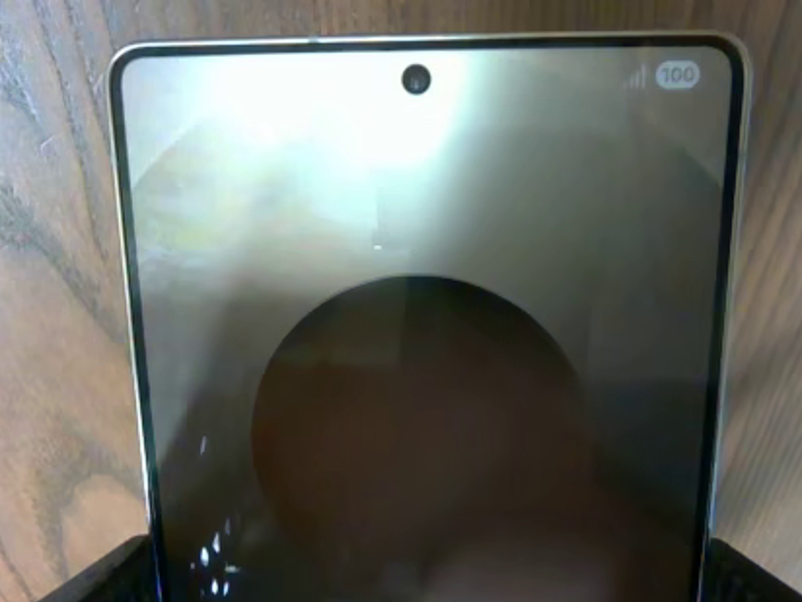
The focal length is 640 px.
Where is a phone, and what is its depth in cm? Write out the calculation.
Location: (429, 213)
Endpoints: (136, 372), (723, 365)
Span in pixels = √((723 - 136)² + (372 - 365)²) = 587 px
Actual span ≈ 7.9 cm
Distance = focal length × actual span / span in pixels = 640 × 7.9 / 587 = 8.6 cm
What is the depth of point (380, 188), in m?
0.078
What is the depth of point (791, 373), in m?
0.305
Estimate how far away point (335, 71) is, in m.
0.073
